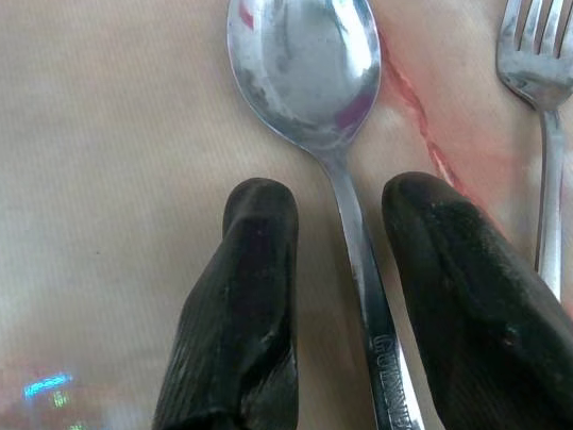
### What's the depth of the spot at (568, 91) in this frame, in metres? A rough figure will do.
0.12 m

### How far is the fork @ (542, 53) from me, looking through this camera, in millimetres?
124 mm

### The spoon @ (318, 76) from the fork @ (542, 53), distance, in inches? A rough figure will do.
3 in

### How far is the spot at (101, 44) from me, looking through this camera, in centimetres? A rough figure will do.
12 cm

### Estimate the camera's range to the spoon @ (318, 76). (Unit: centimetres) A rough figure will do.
12 cm

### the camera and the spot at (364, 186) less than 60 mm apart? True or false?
false

